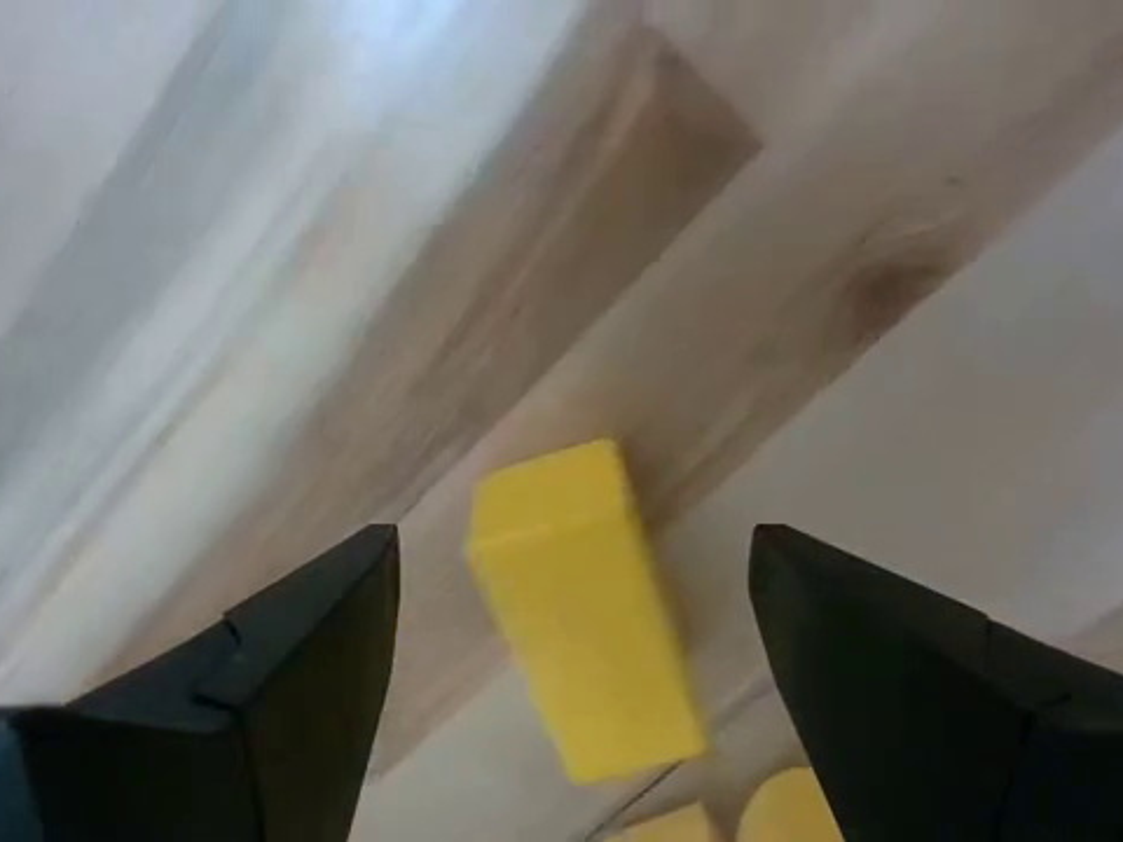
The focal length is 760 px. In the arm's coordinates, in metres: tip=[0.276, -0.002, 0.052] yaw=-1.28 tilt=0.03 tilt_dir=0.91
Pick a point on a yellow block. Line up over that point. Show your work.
Yellow block: at (562, 560)
Spot straight below the gripper: (558, 483)
Error right in the image ≈ 0.001 m
Error up in the image ≈ -0.012 m
Image right, in the arm's axes = (cos(yaw), sin(yaw)) = (cos(-1.28), sin(-1.28)) = (0.287, -0.958)
Image up, in the arm's axes = (-sin(yaw), cos(yaw)) = (0.958, 0.287)
Move = error right × image right + error up × image up = 0.001 × (0.287, -0.958) + (-0.012) × (0.958, 0.287) = (-0.011, -0.004) m
Goal = tip + move = (0.276, -0.002) + (-0.011, -0.004) = (0.265, -0.006) m
Distance to move = √((-0.011)² + (-0.004)²) = 0.012 m
Lined up already (within 0.02 m)? 0.012 < 0.02, so yes
